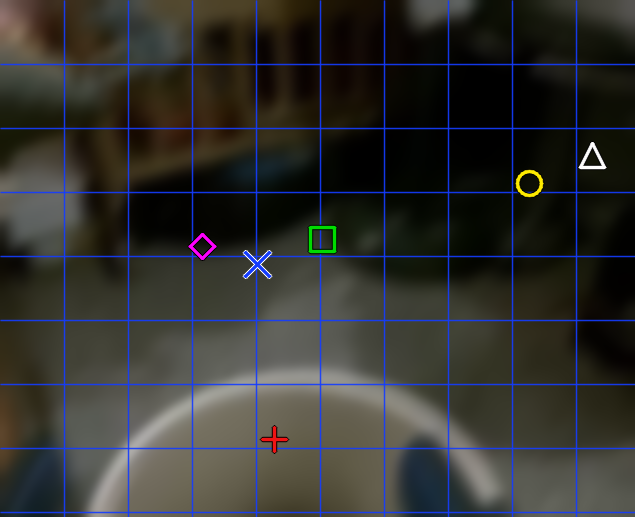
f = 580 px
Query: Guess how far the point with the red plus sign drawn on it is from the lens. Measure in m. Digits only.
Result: 0.45
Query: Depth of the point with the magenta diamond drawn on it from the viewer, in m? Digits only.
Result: 1.24
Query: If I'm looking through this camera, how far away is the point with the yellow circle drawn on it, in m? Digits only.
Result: 1.26
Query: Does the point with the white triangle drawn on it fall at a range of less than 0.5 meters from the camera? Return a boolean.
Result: False
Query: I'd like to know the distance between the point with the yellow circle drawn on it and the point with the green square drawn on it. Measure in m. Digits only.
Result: 0.50
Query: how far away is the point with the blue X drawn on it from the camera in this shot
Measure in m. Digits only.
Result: 1.20
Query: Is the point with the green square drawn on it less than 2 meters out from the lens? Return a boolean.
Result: True
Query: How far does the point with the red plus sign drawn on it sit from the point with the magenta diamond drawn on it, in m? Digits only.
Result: 0.83
